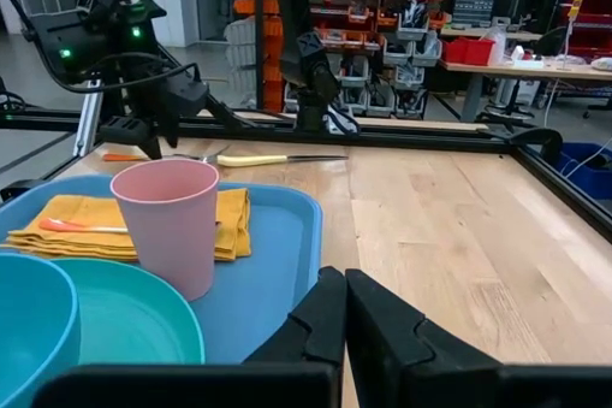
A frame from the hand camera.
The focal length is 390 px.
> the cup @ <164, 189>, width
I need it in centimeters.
Somewhere near 7.0cm.
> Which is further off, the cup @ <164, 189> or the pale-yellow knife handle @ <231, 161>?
The farther one is the pale-yellow knife handle.
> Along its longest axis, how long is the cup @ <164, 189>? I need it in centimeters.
It measures roughly 10.4cm.
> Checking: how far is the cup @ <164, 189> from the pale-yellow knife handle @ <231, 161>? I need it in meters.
It comes to 0.266m.
